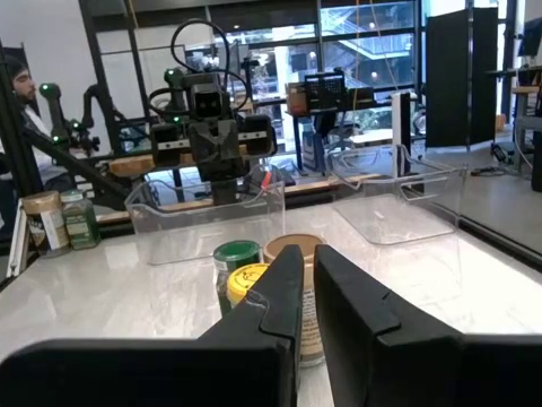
i need the depth for the surface at (508, 208)
1) 2.70 metres
2) 1.67 metres
3) 4.34 metres
4) 7.00 metres
1) 2.70 metres
Range to the surface at (506, 101)?
1) 2.28 metres
2) 9.15 metres
3) 5.76 metres
4) 3.62 metres
4) 3.62 metres
More than 1.2 metres between the camera and the surface at (495, 251)?
1) Yes
2) No
2) No
Judge whether the surface at (297, 138) lies more than 2.3 metres away from the camera.
1) No
2) Yes
2) Yes
